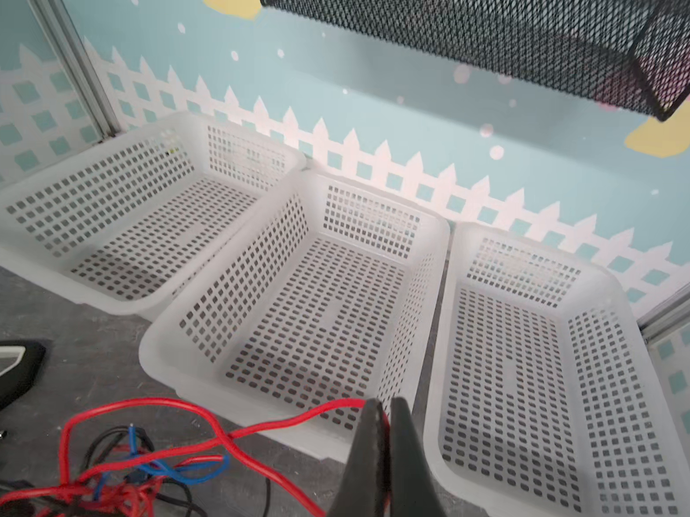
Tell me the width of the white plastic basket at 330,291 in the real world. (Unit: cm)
About 26.6 cm, judging by the image.

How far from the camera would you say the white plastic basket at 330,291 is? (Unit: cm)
The white plastic basket at 330,291 sits about 46.7 cm away.

